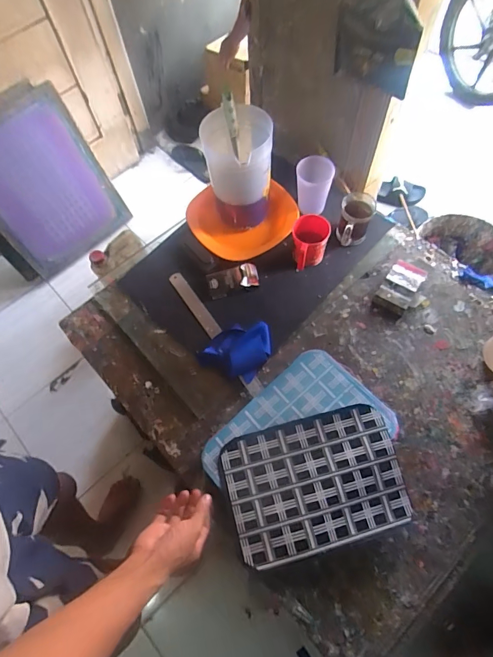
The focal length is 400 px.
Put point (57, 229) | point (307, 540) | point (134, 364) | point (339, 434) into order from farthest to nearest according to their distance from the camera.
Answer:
point (57, 229)
point (134, 364)
point (339, 434)
point (307, 540)

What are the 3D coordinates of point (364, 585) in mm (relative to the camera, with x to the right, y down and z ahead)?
(182, 397, 614)

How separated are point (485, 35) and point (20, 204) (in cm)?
206.9

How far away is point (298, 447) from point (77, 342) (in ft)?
1.642

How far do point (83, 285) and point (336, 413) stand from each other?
1380mm

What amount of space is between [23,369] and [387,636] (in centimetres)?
148.2

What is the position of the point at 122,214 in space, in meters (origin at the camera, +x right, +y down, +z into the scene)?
(-0.537, -0.496, 1.724)

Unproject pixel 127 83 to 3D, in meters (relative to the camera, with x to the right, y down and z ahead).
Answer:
(-0.481, -0.994, 1.610)

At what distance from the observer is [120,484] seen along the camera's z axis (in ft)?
4.248

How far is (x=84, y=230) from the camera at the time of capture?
5.439ft

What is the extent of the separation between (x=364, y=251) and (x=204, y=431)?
19.38 inches

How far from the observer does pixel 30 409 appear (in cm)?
147.2

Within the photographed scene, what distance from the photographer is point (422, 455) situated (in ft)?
2.243

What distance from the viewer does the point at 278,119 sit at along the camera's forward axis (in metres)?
0.946

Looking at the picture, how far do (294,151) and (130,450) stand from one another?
1070 millimetres

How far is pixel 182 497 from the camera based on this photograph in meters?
0.599

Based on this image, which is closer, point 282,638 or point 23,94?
point 282,638

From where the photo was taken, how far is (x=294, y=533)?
580 millimetres

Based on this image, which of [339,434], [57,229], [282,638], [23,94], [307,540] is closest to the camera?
[307,540]

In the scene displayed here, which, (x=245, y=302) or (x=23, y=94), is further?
(x=23, y=94)

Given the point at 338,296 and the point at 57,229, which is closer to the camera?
the point at 338,296

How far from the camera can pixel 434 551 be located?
0.624m

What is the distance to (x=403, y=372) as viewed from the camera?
0.741m
